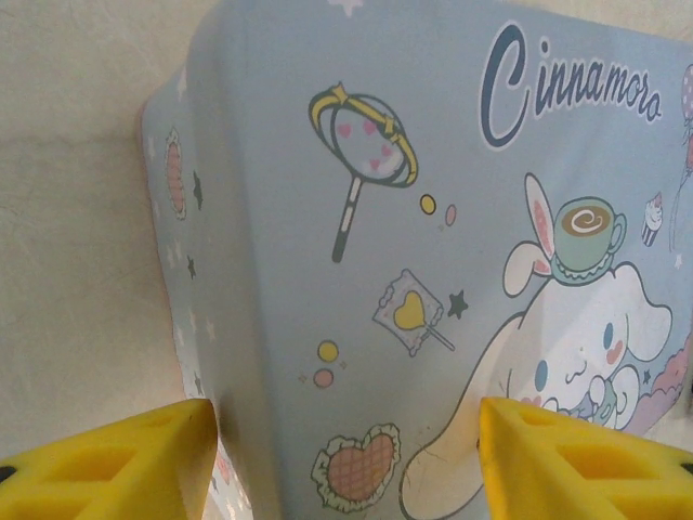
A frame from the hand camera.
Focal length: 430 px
The spot at pixel (513,384) sits 0.09 m from the camera.
The range from the camera to the spot at pixel (532,267) is 0.09 m.
Of the two, the spot at pixel (217,336) and the spot at pixel (41,251), the farther is the spot at pixel (41,251).
As the crow flies, the pale blue Cinnamoroll tin at (357,249) to the spot at pixel (541,195) is 0.05 m.
The distance from the spot at pixel (532,267) to the spot at pixel (41,251) is 0.12 m.
